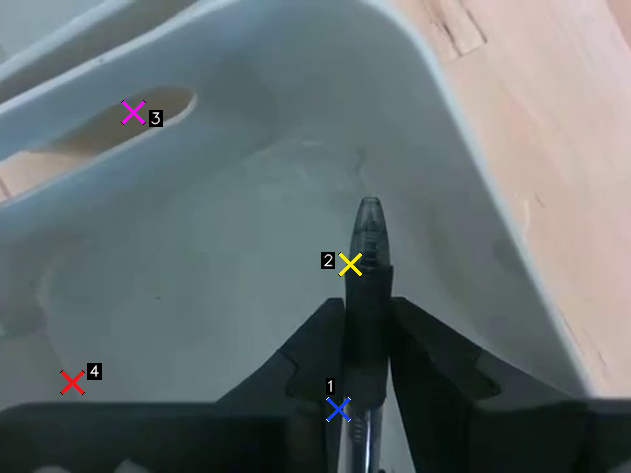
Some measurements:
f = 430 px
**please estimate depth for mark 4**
About 153 mm.

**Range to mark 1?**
That's 79 mm.

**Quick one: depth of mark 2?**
The camera is 99 mm from mark 2.

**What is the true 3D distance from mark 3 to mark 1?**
Approximately 123 mm.

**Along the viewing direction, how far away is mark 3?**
149 mm.

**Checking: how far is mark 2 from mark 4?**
Roughly 118 mm.

